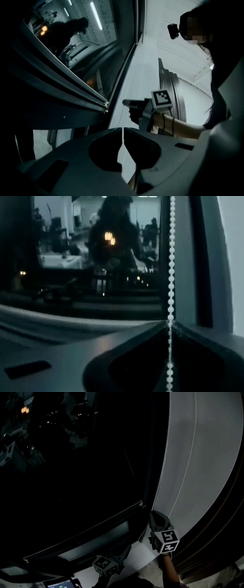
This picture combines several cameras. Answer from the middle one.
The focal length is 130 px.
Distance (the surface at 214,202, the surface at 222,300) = 0.141 metres.
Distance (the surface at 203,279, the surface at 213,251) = 0.038 metres.
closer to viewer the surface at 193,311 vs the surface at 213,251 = The surface at 213,251.
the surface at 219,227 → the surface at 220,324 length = 0.128 metres.
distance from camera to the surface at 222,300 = 0.134 metres.
